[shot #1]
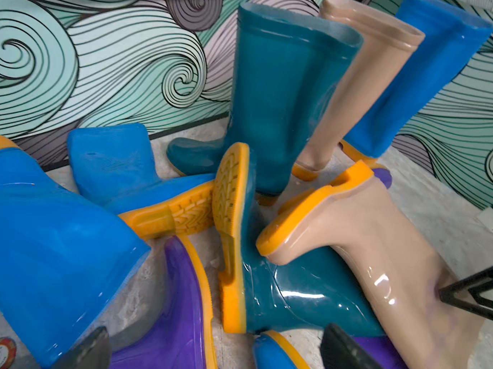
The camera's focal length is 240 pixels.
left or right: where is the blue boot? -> left
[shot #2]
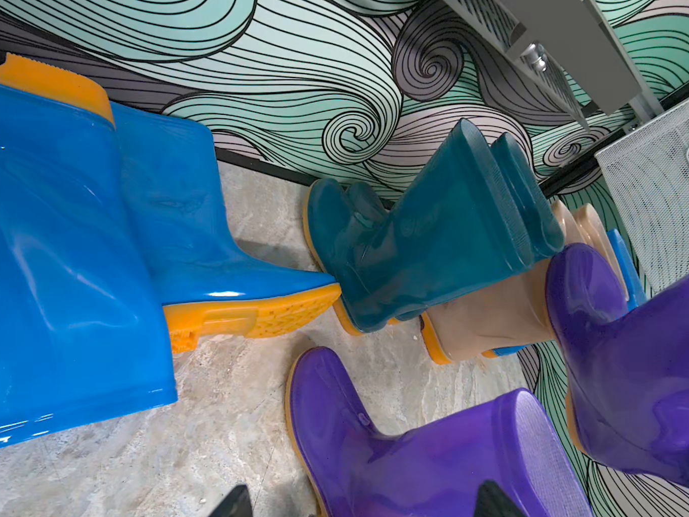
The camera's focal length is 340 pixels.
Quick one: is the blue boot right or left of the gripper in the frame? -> right
